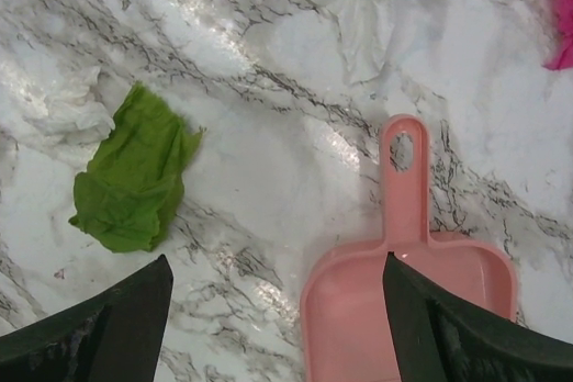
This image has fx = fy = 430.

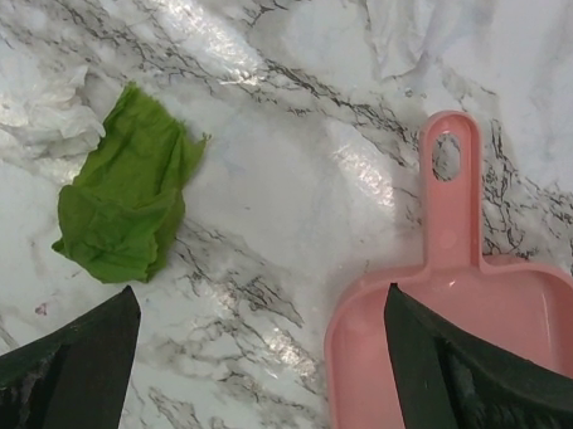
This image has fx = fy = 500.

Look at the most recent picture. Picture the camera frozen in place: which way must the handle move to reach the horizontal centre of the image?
Left
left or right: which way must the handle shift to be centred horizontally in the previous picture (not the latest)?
Left
